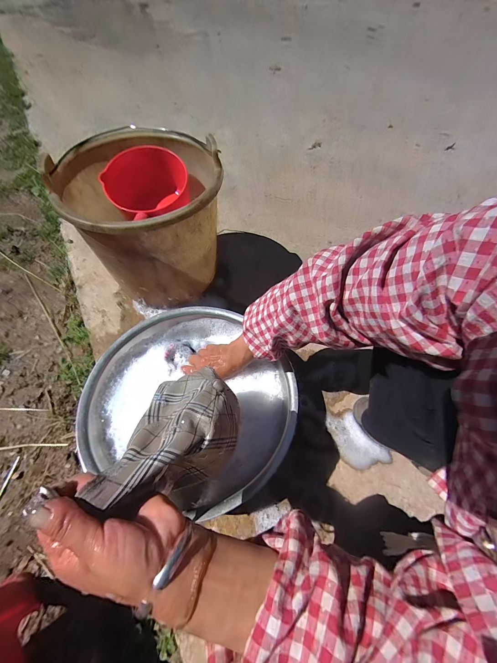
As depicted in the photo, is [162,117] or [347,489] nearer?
[347,489]

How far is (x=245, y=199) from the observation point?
97.4cm

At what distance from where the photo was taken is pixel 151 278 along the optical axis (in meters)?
0.57

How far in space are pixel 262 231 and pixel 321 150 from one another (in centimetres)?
57.0

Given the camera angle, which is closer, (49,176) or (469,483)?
(469,483)

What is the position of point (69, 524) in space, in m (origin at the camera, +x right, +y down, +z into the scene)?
(-0.113, 0.122, 0.168)

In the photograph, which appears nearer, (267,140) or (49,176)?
(49,176)

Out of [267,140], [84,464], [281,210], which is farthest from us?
[267,140]

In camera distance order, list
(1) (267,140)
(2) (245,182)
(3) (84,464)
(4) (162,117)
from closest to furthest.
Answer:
1. (3) (84,464)
2. (2) (245,182)
3. (1) (267,140)
4. (4) (162,117)

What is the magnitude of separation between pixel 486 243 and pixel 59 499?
0.32 meters

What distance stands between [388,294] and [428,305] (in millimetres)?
37

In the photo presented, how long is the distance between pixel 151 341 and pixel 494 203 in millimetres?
542

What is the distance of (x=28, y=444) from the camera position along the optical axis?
0.54 meters

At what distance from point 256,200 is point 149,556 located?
1.00 meters

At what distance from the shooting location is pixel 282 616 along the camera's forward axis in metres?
0.17

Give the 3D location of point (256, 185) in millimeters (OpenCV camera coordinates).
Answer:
(28, -554, 1009)

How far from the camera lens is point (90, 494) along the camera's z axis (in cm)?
18.8

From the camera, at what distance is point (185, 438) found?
0.766 ft

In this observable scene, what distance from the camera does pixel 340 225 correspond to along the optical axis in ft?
2.91

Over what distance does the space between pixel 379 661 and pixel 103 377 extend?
1.631ft

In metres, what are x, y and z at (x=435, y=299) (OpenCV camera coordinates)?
(0.144, -0.025, 0.206)

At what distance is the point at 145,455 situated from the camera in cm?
22.7

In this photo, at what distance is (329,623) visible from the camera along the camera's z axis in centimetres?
17.0
